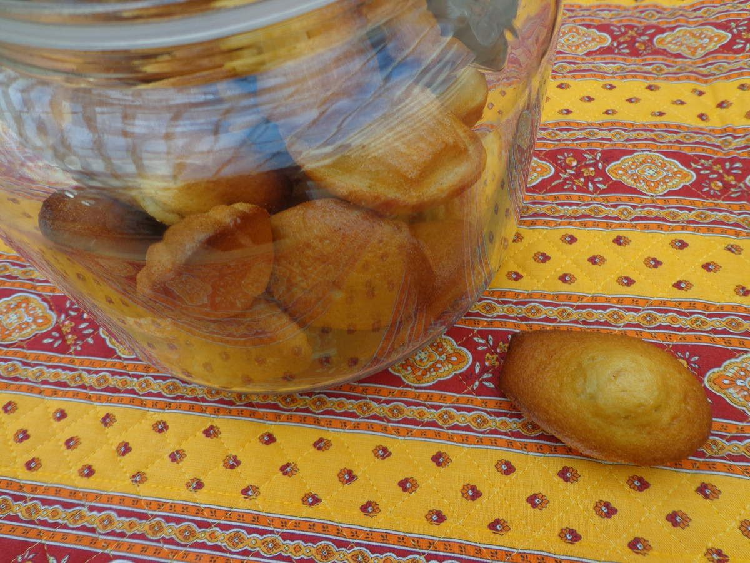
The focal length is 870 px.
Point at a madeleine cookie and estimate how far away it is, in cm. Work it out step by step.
Location: (608, 395)
Edge pixels: (506, 360), (710, 429)
Apparent size = sqrt((710 - 506)**2 + (429 - 360)**2) = 215 px
Physical size ~ 7.3 cm
Distance = focal length * physical size / apparent size = 870 * 7.3 / 215 = 29.5 cm
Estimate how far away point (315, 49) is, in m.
0.242
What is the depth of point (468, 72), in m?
0.266
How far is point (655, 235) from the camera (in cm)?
36.5
